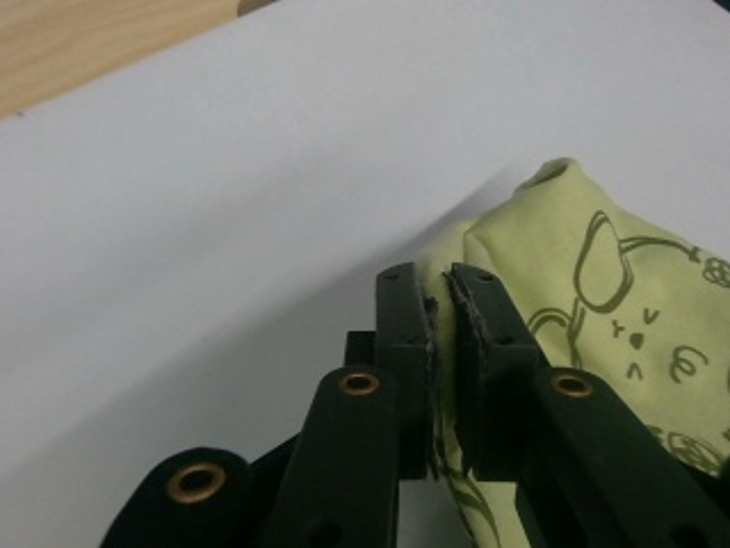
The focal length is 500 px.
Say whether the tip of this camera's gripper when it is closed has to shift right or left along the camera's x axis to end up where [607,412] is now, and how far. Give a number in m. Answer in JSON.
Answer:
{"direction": "right", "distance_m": 0.018}

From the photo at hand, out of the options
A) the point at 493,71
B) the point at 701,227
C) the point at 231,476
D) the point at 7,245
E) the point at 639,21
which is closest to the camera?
the point at 231,476

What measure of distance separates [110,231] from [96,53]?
12.4 centimetres

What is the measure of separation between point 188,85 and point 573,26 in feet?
0.75

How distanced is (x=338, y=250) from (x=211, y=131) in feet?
0.27

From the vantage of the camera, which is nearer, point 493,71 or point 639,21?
point 493,71

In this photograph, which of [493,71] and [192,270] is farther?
[493,71]

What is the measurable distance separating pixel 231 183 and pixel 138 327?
7.0 cm

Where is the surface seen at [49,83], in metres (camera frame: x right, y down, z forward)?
(-0.154, -0.093, 0.248)

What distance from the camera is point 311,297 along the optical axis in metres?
0.19

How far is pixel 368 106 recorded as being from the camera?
243mm

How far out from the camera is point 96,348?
0.577ft

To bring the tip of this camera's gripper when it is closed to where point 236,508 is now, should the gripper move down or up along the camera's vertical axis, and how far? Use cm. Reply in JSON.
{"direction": "down", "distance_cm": 1.8}

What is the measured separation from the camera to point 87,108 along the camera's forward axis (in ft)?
0.72

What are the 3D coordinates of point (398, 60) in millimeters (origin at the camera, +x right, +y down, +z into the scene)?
(18, -113, 261)

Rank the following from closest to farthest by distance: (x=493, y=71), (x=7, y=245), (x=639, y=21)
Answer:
(x=7, y=245)
(x=493, y=71)
(x=639, y=21)

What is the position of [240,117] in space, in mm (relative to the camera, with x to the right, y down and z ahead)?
(-57, -72, 229)

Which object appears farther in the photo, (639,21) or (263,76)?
(639,21)

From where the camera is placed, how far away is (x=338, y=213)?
213 mm

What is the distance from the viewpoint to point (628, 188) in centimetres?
24.3

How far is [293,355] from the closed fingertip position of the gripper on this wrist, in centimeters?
8.5

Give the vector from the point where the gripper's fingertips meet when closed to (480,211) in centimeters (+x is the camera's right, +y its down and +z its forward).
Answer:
(3.7, -3.6, 11.2)

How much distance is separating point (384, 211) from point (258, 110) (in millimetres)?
77

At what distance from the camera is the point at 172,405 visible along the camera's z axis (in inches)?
6.71

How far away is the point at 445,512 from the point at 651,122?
0.774 ft

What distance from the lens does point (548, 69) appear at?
275 mm

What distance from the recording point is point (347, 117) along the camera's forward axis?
0.782 ft
